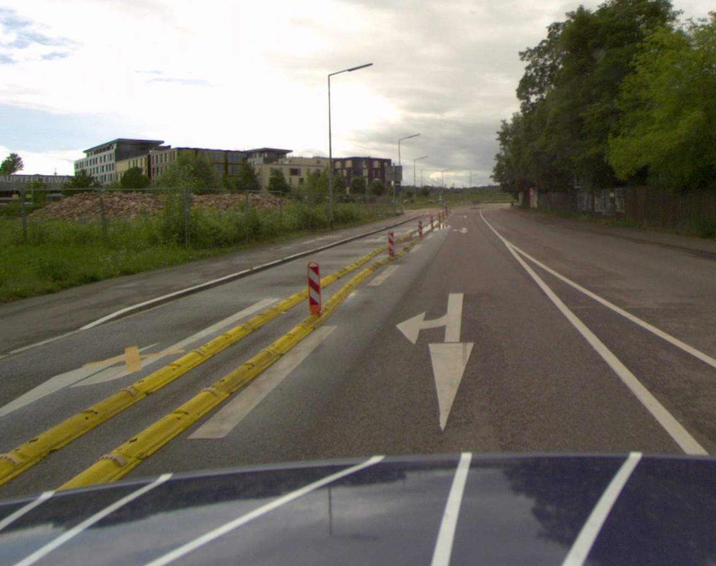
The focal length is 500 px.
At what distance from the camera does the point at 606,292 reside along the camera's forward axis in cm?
826

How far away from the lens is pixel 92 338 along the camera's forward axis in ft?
25.3

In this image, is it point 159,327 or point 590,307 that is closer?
point 590,307

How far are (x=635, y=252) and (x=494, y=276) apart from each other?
23.9ft

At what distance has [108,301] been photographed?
9.95 meters

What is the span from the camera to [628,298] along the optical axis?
7.67 m

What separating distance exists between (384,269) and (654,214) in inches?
595

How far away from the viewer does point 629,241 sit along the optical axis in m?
17.7

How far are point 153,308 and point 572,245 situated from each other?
44.6ft

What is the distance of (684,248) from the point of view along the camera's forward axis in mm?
13796

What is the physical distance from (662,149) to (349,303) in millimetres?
11623

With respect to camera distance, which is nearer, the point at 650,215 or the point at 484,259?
the point at 484,259

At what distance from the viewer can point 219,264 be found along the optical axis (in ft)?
48.1

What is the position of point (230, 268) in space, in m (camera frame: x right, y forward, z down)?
(-3.01, 13.76, -0.45)

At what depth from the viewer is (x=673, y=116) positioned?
14.2m

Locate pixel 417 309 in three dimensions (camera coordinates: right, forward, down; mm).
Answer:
(999, 7923, 404)

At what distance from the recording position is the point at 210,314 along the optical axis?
341 inches

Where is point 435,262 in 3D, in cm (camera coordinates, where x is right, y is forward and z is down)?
(220, 1346, -55)

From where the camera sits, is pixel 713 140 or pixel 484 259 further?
pixel 713 140

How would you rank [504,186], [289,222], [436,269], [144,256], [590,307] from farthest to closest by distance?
[504,186]
[289,222]
[144,256]
[436,269]
[590,307]

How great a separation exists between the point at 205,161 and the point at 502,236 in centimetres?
5815

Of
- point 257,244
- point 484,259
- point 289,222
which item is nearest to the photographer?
point 484,259

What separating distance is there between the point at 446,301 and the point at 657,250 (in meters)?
10.6
